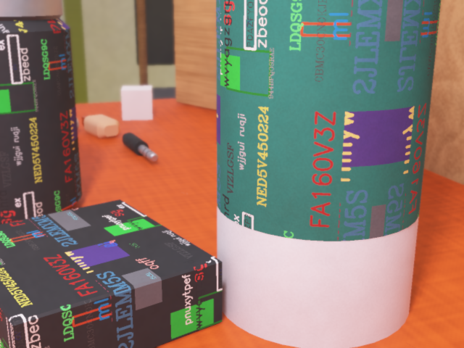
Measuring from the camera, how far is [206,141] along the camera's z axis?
48.8cm

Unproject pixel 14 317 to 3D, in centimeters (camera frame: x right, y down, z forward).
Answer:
(-6.4, 4.2, 17.3)

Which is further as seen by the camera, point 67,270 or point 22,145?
point 22,145

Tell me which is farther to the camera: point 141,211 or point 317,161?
point 141,211

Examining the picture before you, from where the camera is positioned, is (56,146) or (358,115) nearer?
(358,115)

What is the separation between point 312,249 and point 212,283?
0.133ft

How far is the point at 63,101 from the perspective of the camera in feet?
0.998

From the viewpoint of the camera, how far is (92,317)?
18.5 cm

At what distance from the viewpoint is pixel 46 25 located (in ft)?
0.951

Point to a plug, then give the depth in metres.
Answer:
(138, 146), 0.439 metres

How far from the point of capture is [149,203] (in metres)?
0.343

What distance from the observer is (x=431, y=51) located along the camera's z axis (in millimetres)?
190

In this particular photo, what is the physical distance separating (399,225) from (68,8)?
130.09 inches

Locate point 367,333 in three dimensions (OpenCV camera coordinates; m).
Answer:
(0.047, 0.055, 0.204)

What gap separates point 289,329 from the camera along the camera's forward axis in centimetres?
20.3

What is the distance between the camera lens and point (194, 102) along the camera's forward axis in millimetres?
630

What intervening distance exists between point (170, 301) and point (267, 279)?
0.034m

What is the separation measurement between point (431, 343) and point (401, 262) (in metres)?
0.031
